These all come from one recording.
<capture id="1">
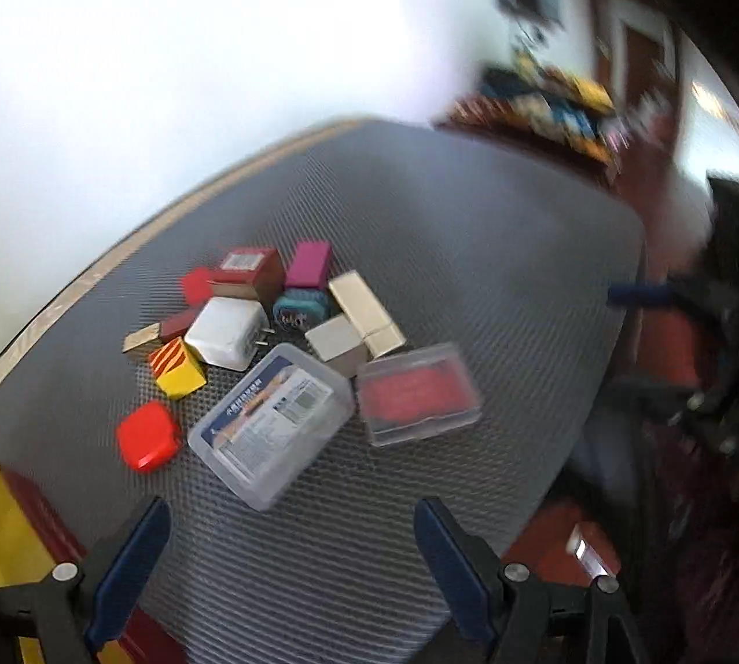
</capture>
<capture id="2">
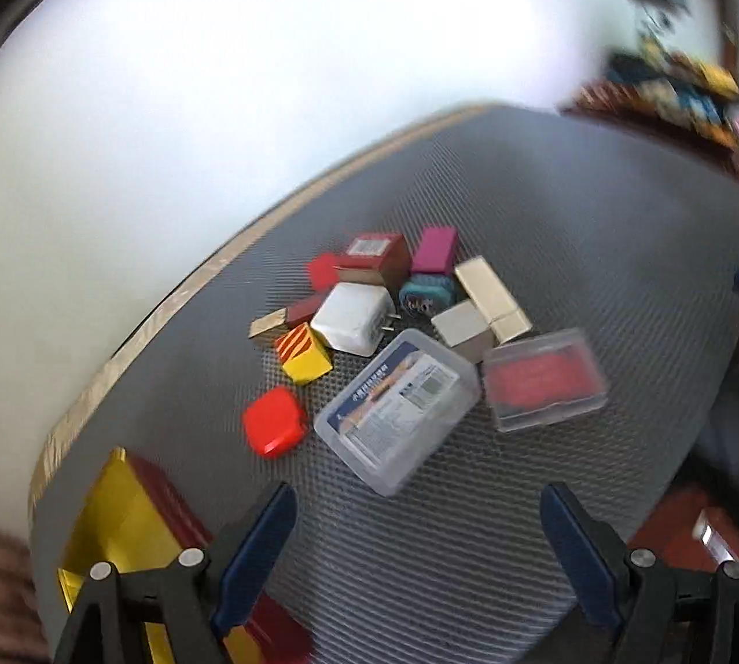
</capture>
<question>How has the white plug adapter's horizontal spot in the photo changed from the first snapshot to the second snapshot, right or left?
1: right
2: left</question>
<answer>1</answer>
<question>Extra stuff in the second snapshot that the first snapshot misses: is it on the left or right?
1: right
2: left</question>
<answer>2</answer>
